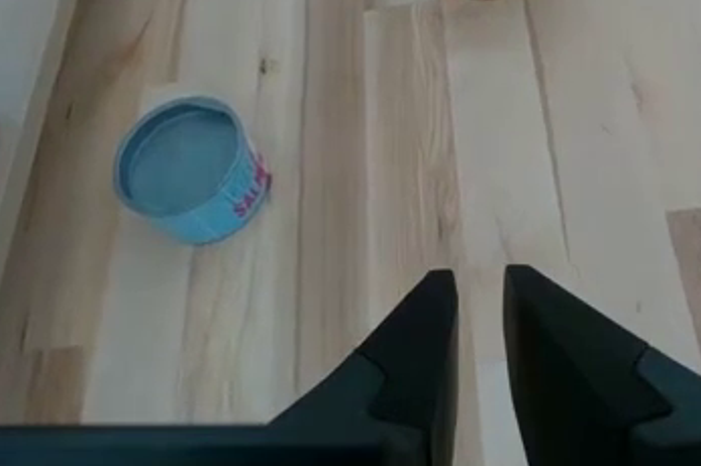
Edge to edge, the small salmon can at pixel (192, 178) spans 7.3cm.
